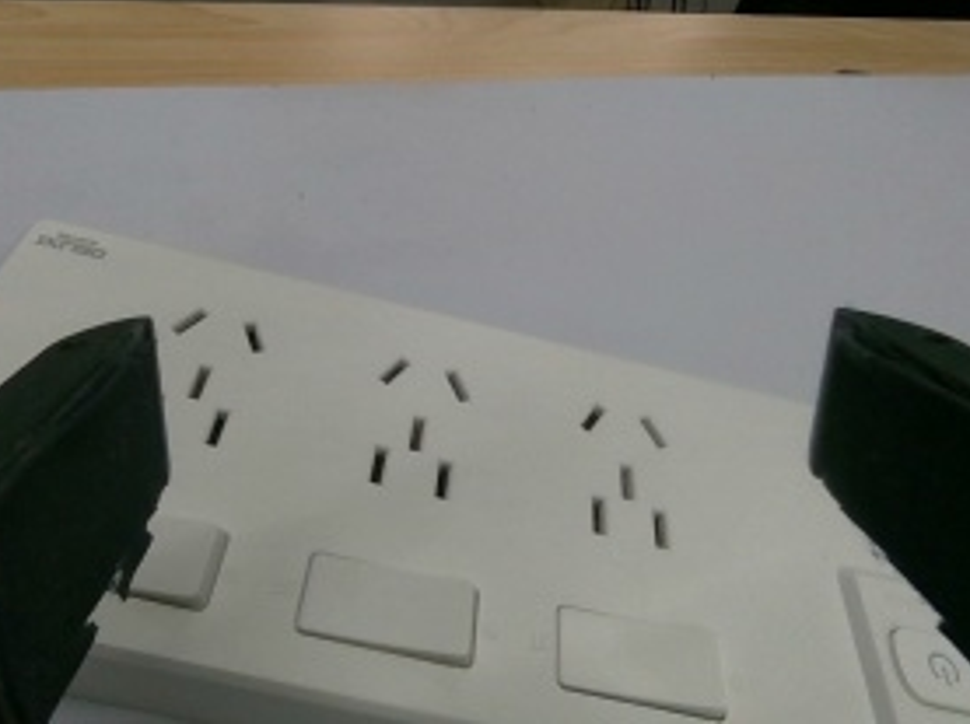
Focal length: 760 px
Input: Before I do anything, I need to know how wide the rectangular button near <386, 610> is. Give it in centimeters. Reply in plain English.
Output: The real-world width of the rectangular button near <386, 610> is close to 1.2 cm.
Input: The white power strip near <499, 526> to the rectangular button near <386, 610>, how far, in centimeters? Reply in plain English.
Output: distance from the white power strip near <499, 526> to the rectangular button near <386, 610> is roughly 2.7 cm
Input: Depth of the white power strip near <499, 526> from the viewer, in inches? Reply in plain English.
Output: Seen from the camera, the white power strip near <499, 526> lies at a depth of 5.6 in.
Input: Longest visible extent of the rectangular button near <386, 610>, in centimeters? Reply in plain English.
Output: The span of the rectangular button near <386, 610> along its longest direction is 2.9 cm.
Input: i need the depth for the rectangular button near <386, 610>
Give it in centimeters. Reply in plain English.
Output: Looking through the camera, the rectangular button near <386, 610> is about 12.7 cm away.
